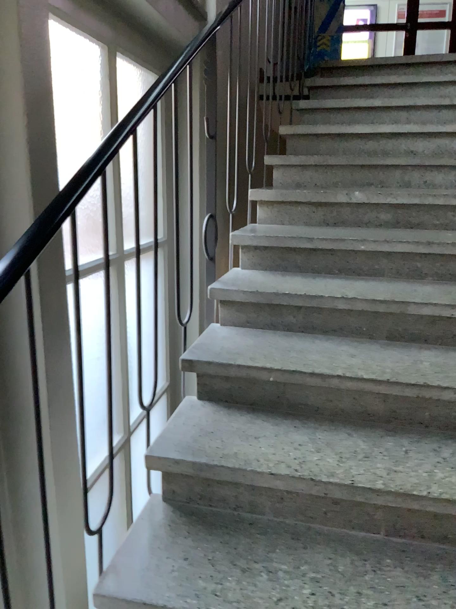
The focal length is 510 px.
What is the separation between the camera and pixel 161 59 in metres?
2.31

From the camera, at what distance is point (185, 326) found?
9.92 ft

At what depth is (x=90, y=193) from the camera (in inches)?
65.8

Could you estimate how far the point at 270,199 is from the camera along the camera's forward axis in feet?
8.15

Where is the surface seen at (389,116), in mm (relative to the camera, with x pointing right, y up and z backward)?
(939, 1046, -2926)

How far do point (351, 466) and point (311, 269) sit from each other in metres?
0.97

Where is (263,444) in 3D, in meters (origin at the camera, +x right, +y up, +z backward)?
(0.10, -0.42, -1.45)

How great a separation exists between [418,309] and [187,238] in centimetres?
149

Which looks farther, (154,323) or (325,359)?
(154,323)

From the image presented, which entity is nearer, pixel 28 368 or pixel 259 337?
pixel 28 368

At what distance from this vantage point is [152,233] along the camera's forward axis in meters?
2.49

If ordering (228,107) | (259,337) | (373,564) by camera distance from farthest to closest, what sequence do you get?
(228,107) > (259,337) > (373,564)

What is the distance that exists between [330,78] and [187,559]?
3.17 metres

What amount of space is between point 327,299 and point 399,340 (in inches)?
11.3

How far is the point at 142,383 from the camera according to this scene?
8.16 ft

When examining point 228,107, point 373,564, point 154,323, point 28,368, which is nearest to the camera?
point 373,564

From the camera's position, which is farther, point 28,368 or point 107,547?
point 107,547

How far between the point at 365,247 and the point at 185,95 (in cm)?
133

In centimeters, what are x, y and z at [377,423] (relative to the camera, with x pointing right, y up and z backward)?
(46, -38, -155)

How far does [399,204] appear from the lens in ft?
7.56

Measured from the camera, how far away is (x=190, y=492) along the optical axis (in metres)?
1.43

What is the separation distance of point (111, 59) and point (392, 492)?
5.83ft

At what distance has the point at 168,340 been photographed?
2.94 m
